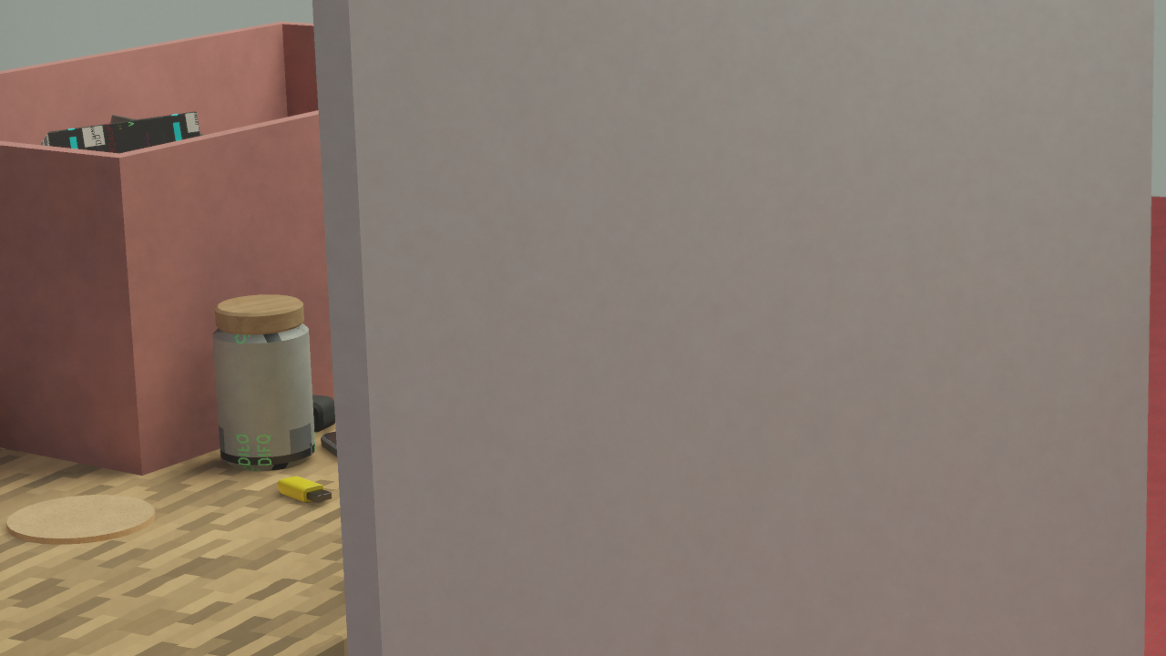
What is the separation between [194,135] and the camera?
2084mm

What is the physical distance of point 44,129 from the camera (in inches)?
90.88

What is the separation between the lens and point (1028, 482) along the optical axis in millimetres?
2194

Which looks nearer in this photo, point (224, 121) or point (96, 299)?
point (96, 299)

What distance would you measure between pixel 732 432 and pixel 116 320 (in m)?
0.453

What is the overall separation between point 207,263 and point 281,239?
0.250 ft

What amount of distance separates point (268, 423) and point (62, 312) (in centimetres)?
16.5

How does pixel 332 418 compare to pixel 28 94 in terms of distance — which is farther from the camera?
pixel 28 94

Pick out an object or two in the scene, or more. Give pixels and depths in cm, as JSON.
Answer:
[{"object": "USB stick", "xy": [303, 489], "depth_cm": 181.7}]

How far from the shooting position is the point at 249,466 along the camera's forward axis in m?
1.894

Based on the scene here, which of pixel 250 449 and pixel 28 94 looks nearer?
pixel 250 449

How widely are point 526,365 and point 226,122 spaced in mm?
1084

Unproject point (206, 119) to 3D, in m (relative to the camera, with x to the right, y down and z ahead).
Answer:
(-0.334, -0.185, 2.463)

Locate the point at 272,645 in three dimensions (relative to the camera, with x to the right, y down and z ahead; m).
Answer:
(-0.174, 0.178, 1.555)

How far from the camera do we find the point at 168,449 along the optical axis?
1.914 m

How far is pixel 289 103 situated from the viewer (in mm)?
2544

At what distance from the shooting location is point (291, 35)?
2524 millimetres

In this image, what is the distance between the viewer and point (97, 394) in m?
1.905
